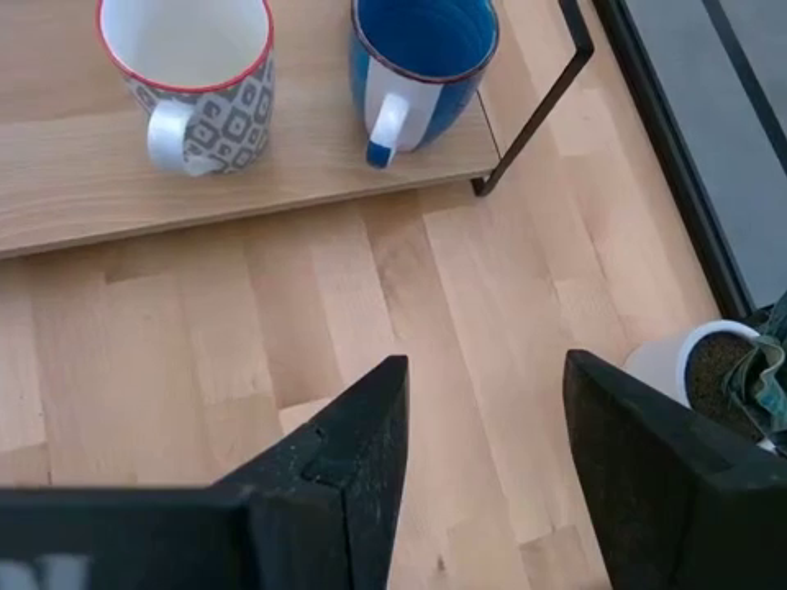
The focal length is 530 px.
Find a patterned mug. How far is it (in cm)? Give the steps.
Pixel: (187, 46)
Endpoints: (128, 87), (272, 87)
Size in the image = 272 − 128 = 144 px
Actual size ≈ 6.9 cm
Distance = focal length × actual size / size in the image = 530 × 6.9 / 144 = 25.4 cm
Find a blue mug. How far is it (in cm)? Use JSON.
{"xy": [423, 40], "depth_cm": 34.7}
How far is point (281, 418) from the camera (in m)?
0.356
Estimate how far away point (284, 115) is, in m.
0.376
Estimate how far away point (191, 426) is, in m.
0.343
